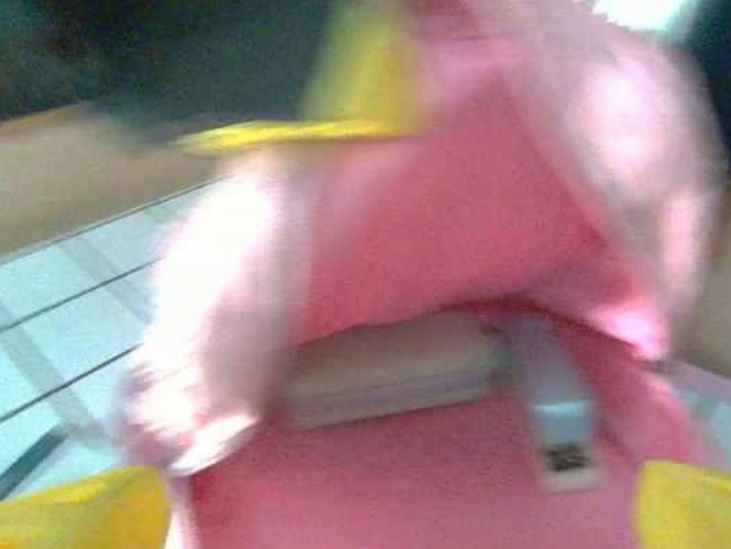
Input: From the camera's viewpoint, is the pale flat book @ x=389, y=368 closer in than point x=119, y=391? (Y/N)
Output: Y
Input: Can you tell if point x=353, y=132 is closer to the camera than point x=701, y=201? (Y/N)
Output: Y
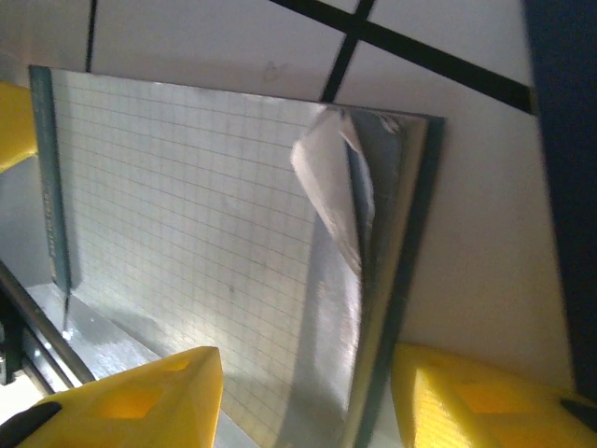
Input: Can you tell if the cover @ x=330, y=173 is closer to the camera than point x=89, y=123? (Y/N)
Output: Y
